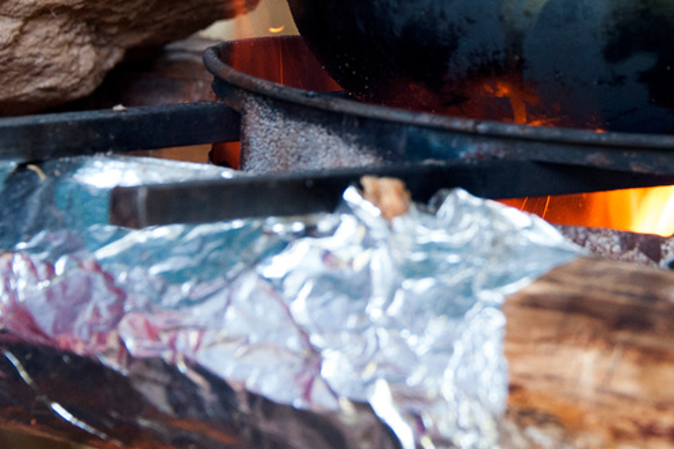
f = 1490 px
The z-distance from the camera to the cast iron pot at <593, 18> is five hundred sixty-five millimetres.
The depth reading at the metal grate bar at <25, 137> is five hundred sixty-five millimetres.
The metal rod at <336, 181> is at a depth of five hundred thirty millimetres.
